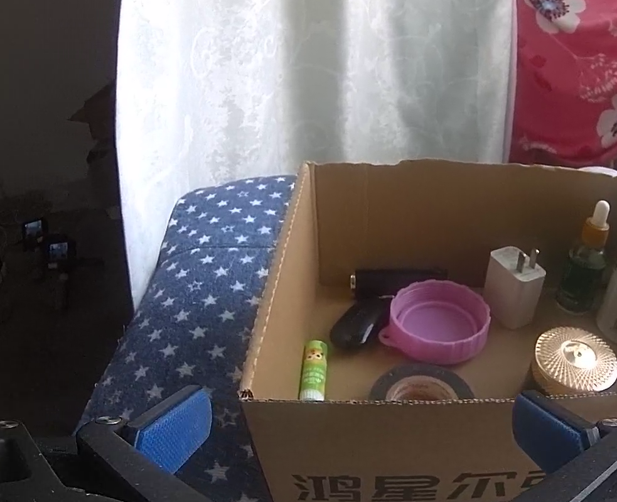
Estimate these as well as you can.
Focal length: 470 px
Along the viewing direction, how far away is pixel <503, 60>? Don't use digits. one thousand fifty-two millimetres
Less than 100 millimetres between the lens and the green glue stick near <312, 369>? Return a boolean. false
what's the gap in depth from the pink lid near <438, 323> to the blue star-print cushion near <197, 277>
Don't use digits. eighty-six millimetres
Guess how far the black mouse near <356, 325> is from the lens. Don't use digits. three hundred thirty-two millimetres
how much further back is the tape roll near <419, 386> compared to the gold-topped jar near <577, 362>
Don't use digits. thirty-nine millimetres
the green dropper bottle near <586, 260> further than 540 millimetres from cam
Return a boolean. false
